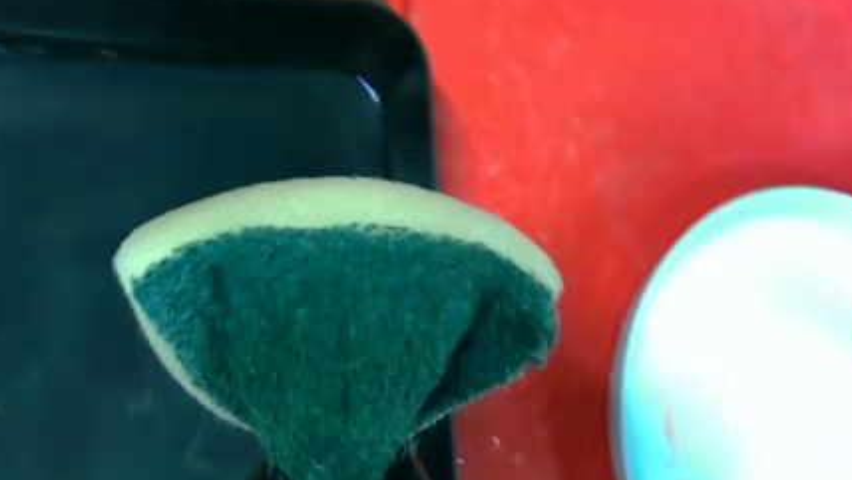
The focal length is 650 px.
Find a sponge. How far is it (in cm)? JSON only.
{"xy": [343, 299], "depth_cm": 7.6}
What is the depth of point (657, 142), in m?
0.27
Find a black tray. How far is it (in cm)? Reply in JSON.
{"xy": [14, 112], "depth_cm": 21.8}
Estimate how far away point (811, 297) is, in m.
0.27
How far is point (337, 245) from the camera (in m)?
0.08
